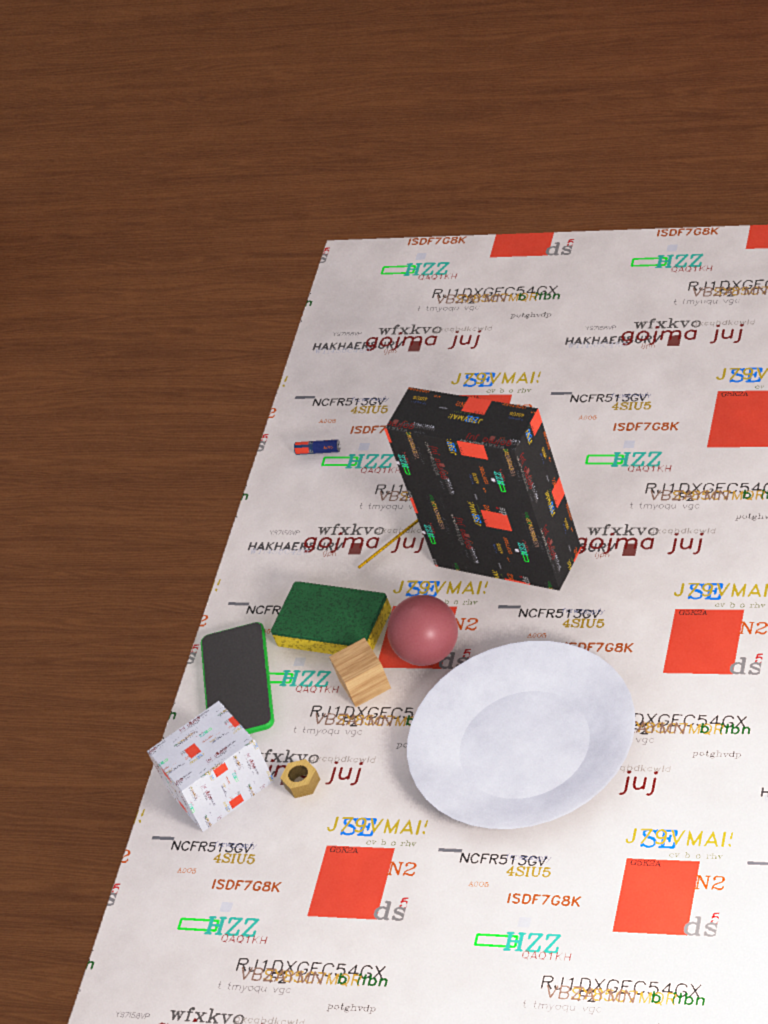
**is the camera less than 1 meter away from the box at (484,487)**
No.

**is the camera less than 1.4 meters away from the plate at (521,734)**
No.

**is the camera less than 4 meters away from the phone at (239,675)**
Yes.

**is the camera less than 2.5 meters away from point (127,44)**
No.

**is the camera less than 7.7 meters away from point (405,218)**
Yes.

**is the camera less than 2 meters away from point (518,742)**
No.

